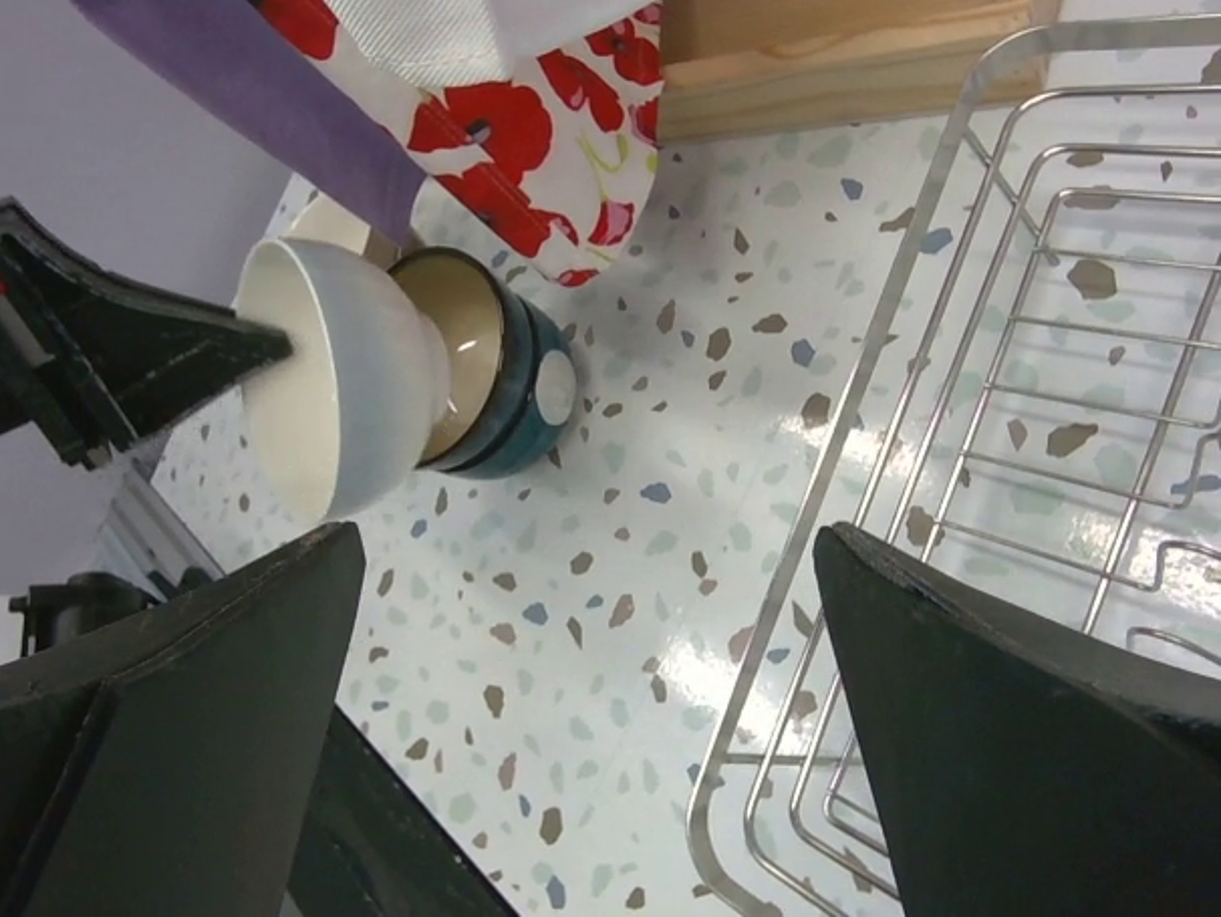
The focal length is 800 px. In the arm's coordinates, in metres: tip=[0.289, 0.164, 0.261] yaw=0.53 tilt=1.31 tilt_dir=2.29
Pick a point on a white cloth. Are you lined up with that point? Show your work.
White cloth: at (444, 19)
Going straight down, the gripper lands at: (925, 657)
Offset right in the picture ≈ -0.009 m
Offset up in the picture ≈ 0.104 m
Picture right, in the arm's axes = (cos(yaw), sin(yaw)) = (cos(0.53), sin(0.53)) = (0.863, 0.506)
Picture up, in the arm's axes = (-sin(yaw), cos(yaw)) = (-0.506, 0.863)
Move = offset right * picture right + offset up * picture up = -0.009 * (0.863, 0.506) + 0.104 * (-0.506, 0.863) = (-0.060, 0.085) m
New position = tip + move = (0.289, 0.164) + (-0.060, 0.085) = (0.229, 0.249) m
Distance to move = sqrt((-0.060)^2 + 0.085^2) = 0.104 m
Lined up (within 0.02 m)? 0.104 >= 0.02, so no
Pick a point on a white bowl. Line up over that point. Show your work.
White bowl: at (341, 418)
Going straight down, the gripper lands at: (925, 657)
Offset right in the picture ≈ -0.138 m
Offset up in the picture ≈ 0.074 m
Picture right, in the arm's axes = (cos(yaw), sin(yaw)) = (cos(0.53), sin(0.53)) = (0.863, 0.506)
Picture up, in the arm's axes = (-sin(yaw), cos(yaw)) = (-0.506, 0.863)
Move = offset right * picture right + offset up * picture up = -0.138 * (0.863, 0.506) + 0.074 * (-0.506, 0.863) = (-0.157, -0.006) m
New position = tip + move = (0.289, 0.164) + (-0.157, -0.006) = (0.132, 0.158) m
Distance to move = sqrt((-0.157)^2 + (-0.006)^2) = 0.157 m
Lined up before the move (within 0.02 m)? 0.157 >= 0.02, so no
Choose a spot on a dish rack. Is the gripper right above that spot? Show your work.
Dish rack: at (1022, 434)
Going straight down, the gripper lands at: (925, 657)
Offset right in the picture ≈ 0.054 m
Offset up in the picture ≈ 0.088 m
Picture right, in the arm's axes = (cos(yaw), sin(yaw)) = (cos(0.53), sin(0.53)) = (0.863, 0.506)
Picture up, in the arm's axes = (-sin(yaw), cos(yaw)) = (-0.506, 0.863)
Move = offset right * picture right + offset up * picture up = 0.054 * (0.863, 0.506) + 0.088 * (-0.506, 0.863) = (0.002, 0.103) m
New position = tip + move = (0.289, 0.164) + (0.002, 0.103) = (0.291, 0.267) m
Distance to move = sqrt(0.002^2 + 0.103^2) = 0.103 m
Lined up (within 0.02 m)? 0.103 >= 0.02, so no
